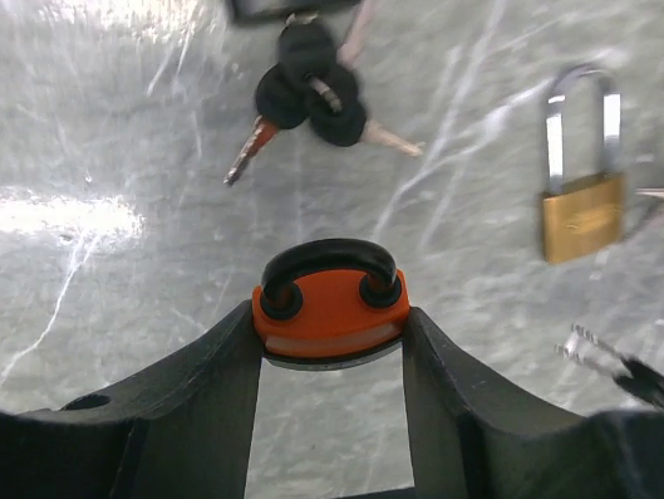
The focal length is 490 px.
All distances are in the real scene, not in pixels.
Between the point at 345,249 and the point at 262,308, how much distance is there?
28 mm

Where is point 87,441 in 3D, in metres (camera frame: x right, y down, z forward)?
(-0.025, 0.020, 0.051)

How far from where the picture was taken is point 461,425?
66 millimetres

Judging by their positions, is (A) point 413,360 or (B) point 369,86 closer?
(A) point 413,360

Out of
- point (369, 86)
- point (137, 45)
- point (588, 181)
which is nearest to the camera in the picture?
point (137, 45)

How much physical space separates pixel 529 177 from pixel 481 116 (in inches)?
2.05

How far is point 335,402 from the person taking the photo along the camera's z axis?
307 mm

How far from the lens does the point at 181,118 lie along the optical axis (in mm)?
225

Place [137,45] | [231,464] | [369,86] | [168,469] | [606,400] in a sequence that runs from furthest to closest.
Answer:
[606,400]
[369,86]
[137,45]
[231,464]
[168,469]

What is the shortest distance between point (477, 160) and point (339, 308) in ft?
0.577

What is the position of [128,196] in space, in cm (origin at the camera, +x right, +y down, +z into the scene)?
(-9.3, -2.4, 23.1)

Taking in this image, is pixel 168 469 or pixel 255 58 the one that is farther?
pixel 255 58

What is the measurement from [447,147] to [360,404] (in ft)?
0.548

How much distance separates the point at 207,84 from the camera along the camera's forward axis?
0.733ft

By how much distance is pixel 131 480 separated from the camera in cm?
6.1

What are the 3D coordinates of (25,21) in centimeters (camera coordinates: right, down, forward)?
(-12.0, -8.9, 19.8)

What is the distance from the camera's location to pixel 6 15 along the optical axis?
19.5 cm

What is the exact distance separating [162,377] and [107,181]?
163 millimetres

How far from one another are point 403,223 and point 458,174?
4.2cm

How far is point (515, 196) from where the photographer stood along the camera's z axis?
290 mm

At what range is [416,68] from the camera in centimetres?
24.7

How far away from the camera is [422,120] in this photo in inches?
10.14

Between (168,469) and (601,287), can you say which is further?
(601,287)
